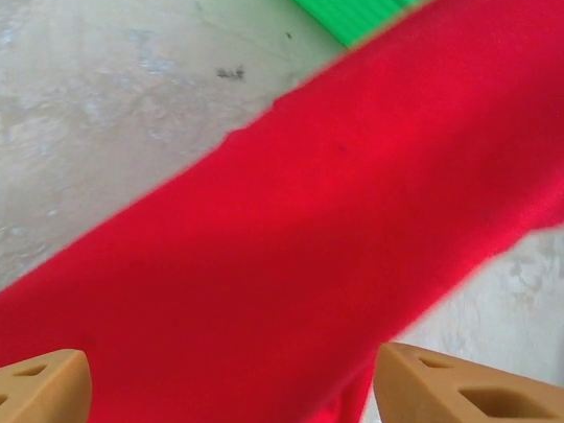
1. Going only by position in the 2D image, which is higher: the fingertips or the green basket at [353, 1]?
The green basket at [353, 1] is higher in the 2D image.
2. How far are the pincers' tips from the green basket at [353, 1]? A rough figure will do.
Estimated at 0.42 metres.
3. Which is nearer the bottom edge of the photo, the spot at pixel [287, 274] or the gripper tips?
The gripper tips are closer to the bottom edge than the spot at pixel [287, 274].
